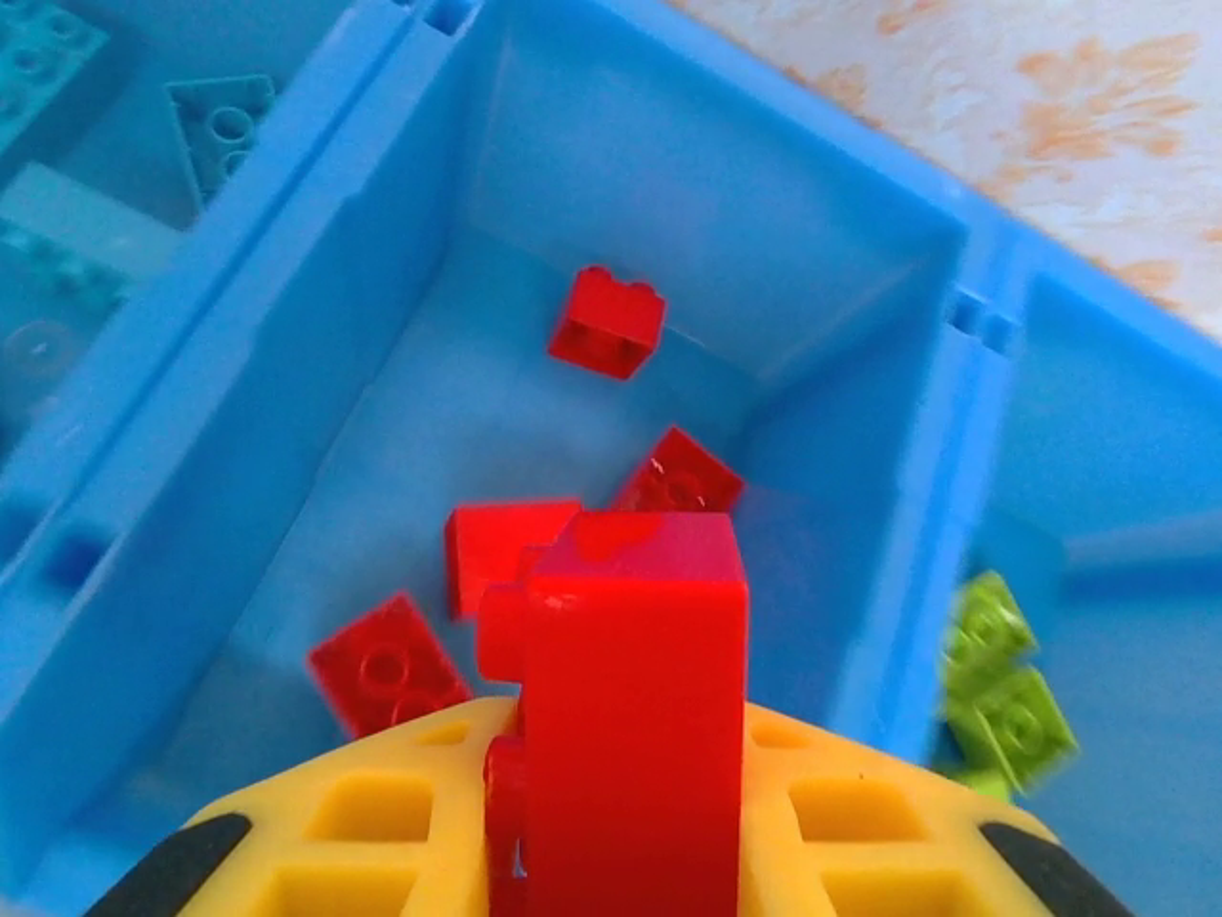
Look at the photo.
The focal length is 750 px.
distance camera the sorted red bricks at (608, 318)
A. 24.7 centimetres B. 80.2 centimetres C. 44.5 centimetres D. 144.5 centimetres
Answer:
A.
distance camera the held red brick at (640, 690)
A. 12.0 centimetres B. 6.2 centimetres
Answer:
B.
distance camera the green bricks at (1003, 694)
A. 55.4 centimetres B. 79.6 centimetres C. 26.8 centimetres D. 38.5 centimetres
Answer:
C.
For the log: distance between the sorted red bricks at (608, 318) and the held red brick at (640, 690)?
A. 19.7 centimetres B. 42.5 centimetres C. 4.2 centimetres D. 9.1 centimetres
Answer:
A.
